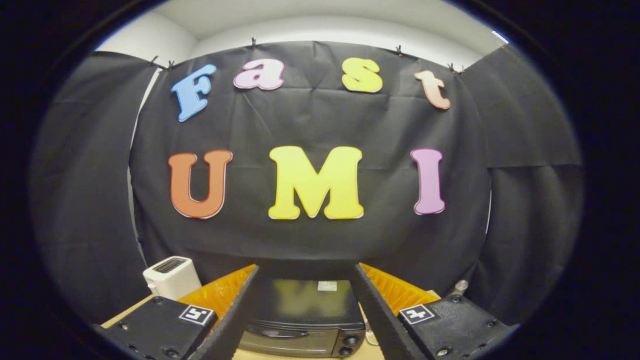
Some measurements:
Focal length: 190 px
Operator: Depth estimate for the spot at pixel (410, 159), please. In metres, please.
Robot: The depth is 0.70 metres.
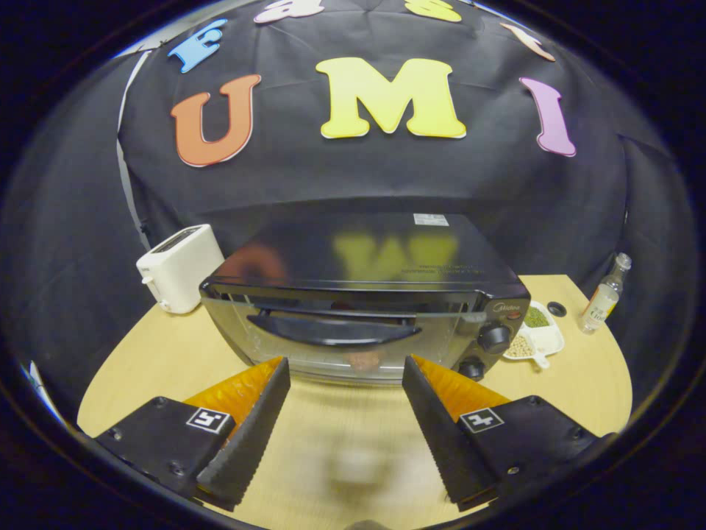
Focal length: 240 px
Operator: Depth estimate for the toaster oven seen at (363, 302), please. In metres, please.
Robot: The depth is 0.20 metres.
